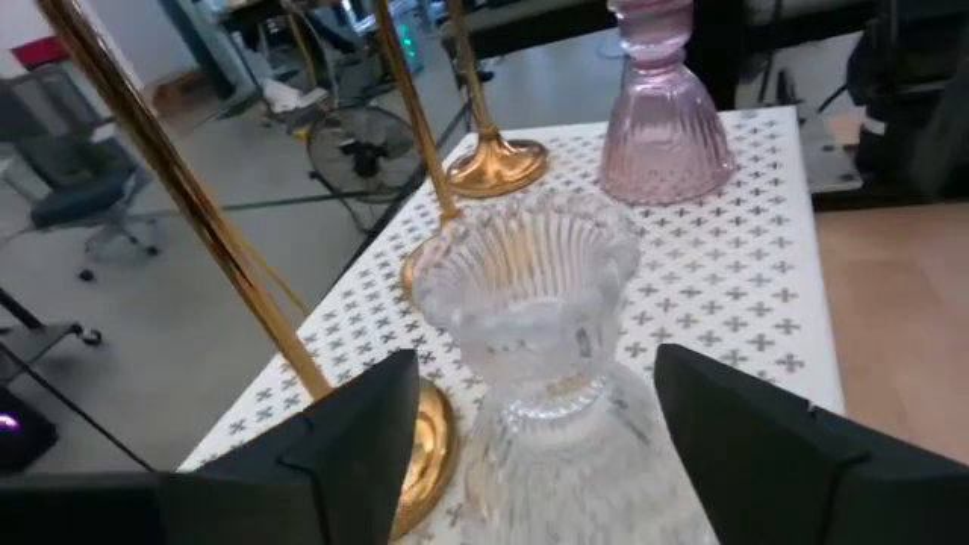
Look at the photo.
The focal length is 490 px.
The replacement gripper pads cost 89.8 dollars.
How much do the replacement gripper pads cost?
89.8 dollars
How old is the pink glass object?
Can't tell from the photo
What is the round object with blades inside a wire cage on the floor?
A fan
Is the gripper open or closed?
The gripper is open.
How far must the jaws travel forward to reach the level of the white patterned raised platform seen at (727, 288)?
74 millimetres
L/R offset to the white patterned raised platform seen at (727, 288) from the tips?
right by 79 millimetres
